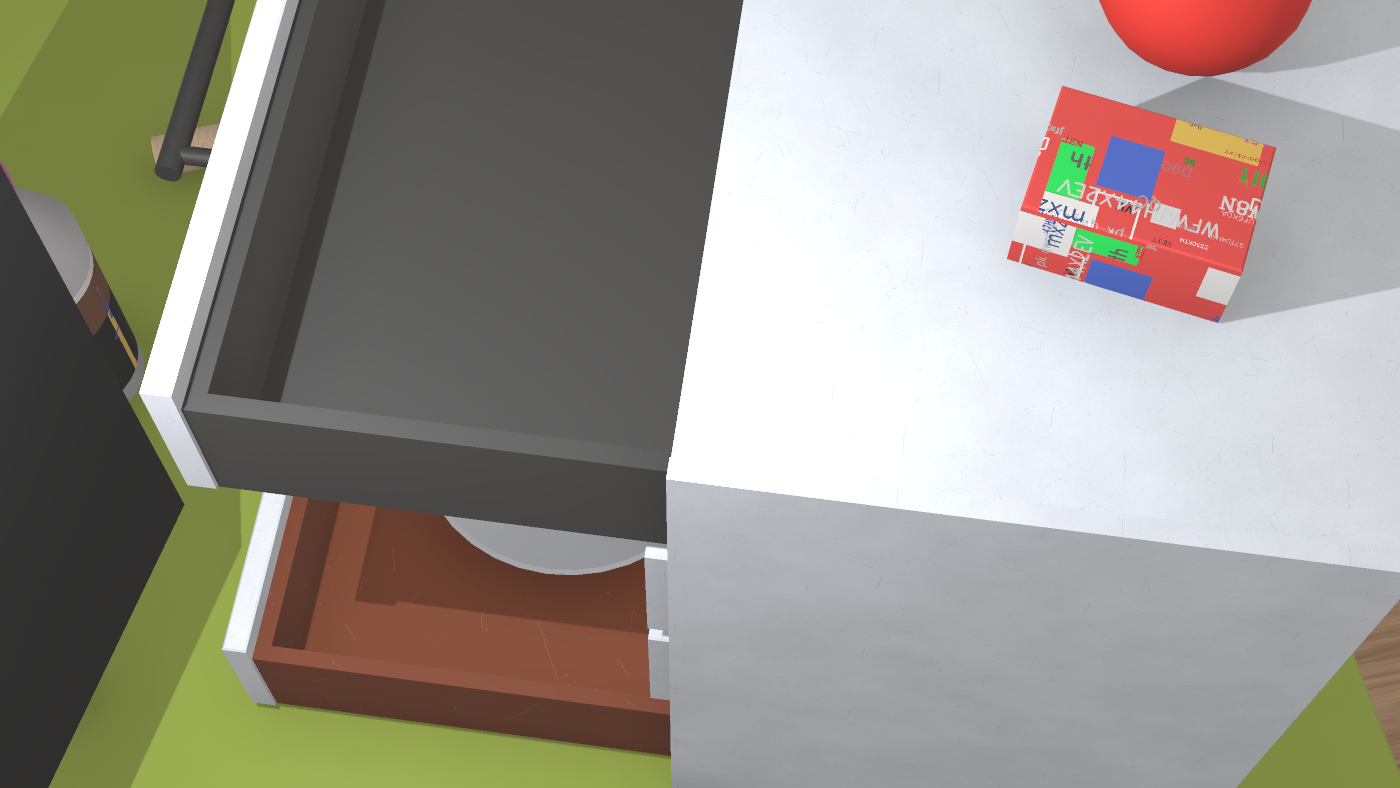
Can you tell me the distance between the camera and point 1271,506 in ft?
2.284

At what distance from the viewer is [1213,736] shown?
33.69 inches

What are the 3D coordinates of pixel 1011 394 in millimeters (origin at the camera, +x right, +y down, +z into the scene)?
(112, 0, 716)

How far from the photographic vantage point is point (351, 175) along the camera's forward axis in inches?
34.05

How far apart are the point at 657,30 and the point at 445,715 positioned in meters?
0.372

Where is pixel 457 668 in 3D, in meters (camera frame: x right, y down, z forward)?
(-0.129, 0.146, 1.057)

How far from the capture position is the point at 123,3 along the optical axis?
127.4 cm

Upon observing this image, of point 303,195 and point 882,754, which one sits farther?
point 882,754

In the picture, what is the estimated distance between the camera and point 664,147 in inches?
34.37

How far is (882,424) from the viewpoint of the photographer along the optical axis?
2.328 ft

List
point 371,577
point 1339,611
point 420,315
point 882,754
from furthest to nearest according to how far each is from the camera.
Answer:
point 371,577
point 882,754
point 420,315
point 1339,611

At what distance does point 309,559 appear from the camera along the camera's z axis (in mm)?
1050

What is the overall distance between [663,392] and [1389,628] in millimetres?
1114

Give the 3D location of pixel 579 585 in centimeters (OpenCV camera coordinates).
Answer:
(-6.5, 10.4, 108.0)

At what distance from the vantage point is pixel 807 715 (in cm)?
90.4

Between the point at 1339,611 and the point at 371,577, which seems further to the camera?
the point at 371,577

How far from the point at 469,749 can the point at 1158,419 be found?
1.564ft

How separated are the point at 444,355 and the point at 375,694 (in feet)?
0.858

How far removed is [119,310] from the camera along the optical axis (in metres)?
1.105

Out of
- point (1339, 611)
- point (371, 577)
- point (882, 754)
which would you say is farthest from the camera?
point (371, 577)

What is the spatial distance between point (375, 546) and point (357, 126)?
29.4cm

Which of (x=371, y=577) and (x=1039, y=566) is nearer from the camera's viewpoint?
(x=1039, y=566)

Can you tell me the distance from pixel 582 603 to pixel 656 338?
0.285m
